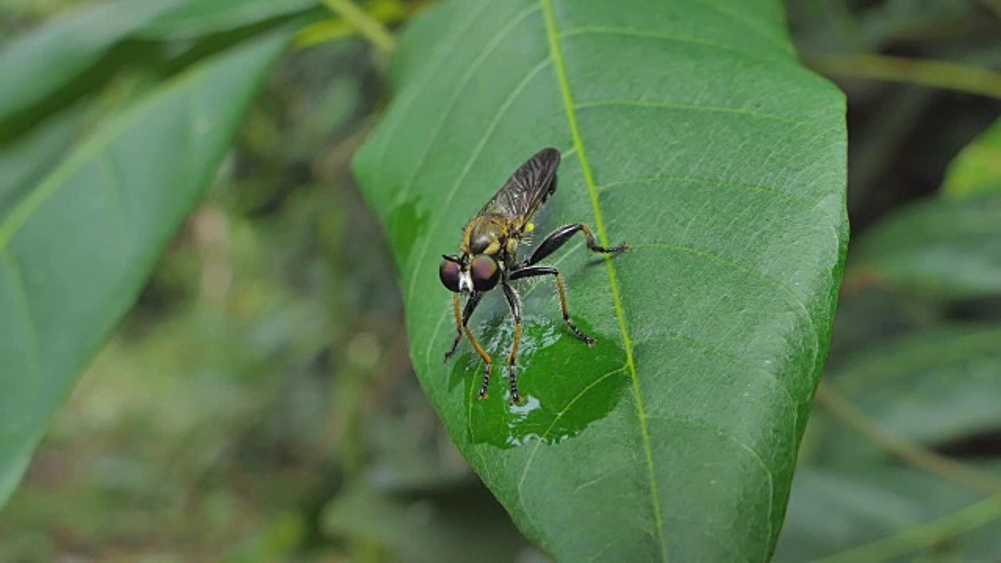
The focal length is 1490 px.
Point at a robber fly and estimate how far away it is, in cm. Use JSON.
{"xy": [504, 261], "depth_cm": 10.1}
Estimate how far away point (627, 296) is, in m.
0.085
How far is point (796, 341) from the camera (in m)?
0.080
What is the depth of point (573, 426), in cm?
8.1
